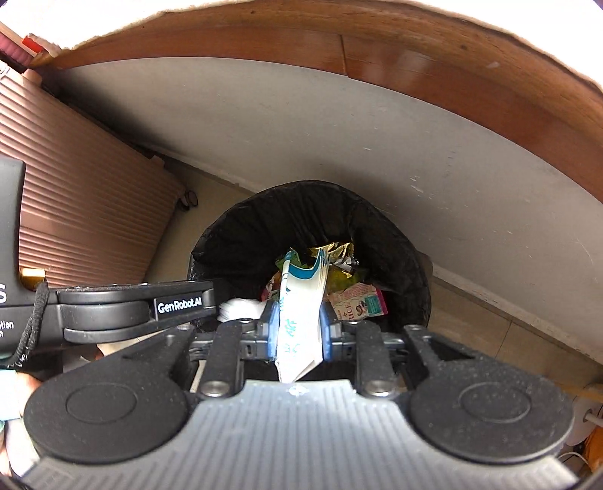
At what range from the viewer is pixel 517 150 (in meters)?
0.132

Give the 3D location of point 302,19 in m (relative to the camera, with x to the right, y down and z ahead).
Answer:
(0.002, -0.086, 0.085)

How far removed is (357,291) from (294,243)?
124mm

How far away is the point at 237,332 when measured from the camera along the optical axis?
8.7 centimetres

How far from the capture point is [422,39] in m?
0.071

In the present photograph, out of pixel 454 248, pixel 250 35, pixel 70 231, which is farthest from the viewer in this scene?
pixel 70 231

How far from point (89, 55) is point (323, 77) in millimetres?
219

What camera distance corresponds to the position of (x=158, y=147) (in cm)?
78.3

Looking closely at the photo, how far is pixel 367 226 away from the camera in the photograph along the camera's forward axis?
0.342m

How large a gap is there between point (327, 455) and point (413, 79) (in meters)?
0.137

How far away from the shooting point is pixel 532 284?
310 mm

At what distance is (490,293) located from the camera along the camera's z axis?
473mm

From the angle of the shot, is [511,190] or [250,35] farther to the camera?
[511,190]

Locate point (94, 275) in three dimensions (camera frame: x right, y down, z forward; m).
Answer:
(-0.544, 0.094, 0.602)

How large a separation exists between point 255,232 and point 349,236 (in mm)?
139

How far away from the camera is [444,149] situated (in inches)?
7.34

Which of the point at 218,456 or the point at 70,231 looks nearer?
the point at 218,456

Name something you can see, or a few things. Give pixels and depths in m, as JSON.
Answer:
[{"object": "bin", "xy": [312, 210], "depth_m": 0.380}]
